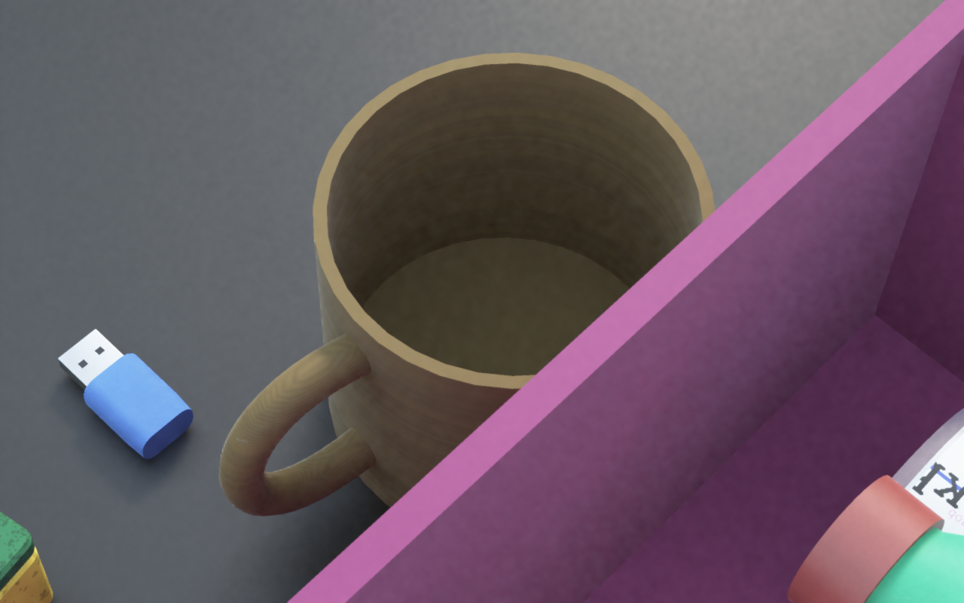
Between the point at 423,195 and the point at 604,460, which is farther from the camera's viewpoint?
the point at 423,195

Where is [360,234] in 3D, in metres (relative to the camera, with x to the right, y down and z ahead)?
(-0.029, -0.016, 0.502)

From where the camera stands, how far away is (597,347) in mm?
389

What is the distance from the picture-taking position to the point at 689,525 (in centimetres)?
50.0

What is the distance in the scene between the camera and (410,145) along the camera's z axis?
1.618 feet

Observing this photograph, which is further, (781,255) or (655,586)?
(655,586)

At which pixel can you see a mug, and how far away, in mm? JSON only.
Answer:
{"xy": [464, 262], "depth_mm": 536}

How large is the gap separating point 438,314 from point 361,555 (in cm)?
16.7

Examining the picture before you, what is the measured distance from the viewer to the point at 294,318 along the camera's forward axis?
0.53 meters

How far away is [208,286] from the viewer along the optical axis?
21.09 inches

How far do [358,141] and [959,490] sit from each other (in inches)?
5.95

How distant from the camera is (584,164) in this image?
50.5cm

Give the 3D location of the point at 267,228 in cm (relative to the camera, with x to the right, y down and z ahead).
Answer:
(-5.5, -1.9, 54.5)

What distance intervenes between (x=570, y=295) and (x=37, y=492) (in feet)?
0.46

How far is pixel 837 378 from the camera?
0.52 meters

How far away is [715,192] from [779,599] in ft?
0.38

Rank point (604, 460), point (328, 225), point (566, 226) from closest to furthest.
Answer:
point (604, 460), point (328, 225), point (566, 226)

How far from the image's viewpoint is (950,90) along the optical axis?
1.485 ft
